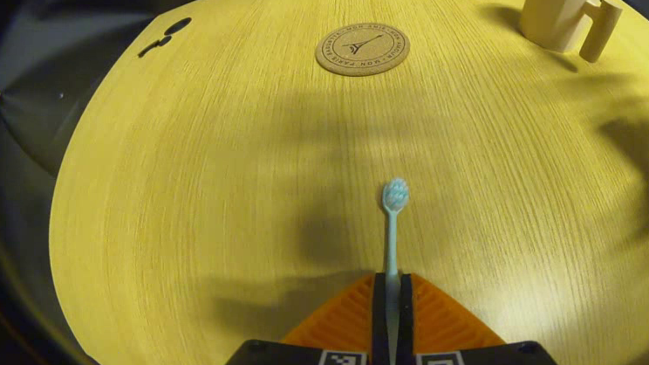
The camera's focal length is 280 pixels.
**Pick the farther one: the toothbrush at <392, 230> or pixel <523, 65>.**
pixel <523, 65>

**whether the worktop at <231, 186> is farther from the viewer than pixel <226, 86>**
no

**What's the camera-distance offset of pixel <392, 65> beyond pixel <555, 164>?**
71 mm

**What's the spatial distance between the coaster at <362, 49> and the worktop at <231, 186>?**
180 mm

